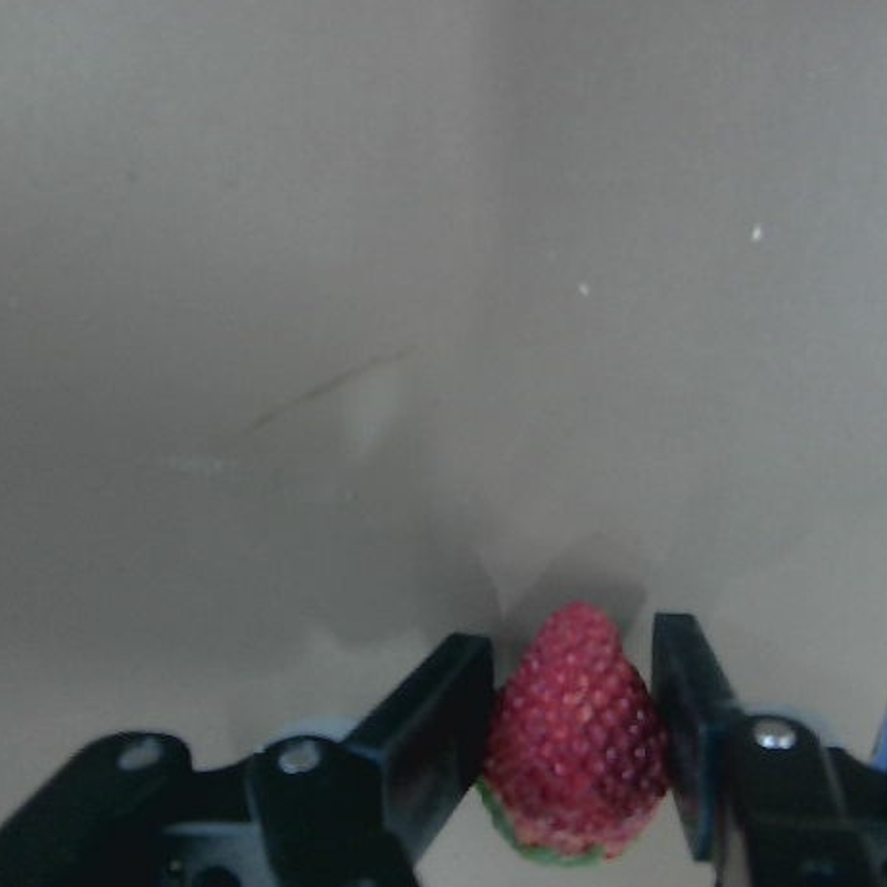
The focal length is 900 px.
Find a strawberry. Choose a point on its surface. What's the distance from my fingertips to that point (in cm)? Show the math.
Where the fingertips would meet: pixel (563, 668), depth ≈ 15.9 cm
Strawberry: pixel (575, 761), depth ≈ 13.1 cm
Ahead = object depth - fingertip depth = 13.1 - 15.9 = -2.8 cm
Right of the fingertips ≈ 0.0 cm
Down from the fingertips ≈ 0.7 cm
Distance = √(ahead² + right² + down²) = √((-2.8)² + 0.0² + 0.7²) = 2.9 cm
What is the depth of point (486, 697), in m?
0.14
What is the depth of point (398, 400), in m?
0.12
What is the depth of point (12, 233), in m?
0.10
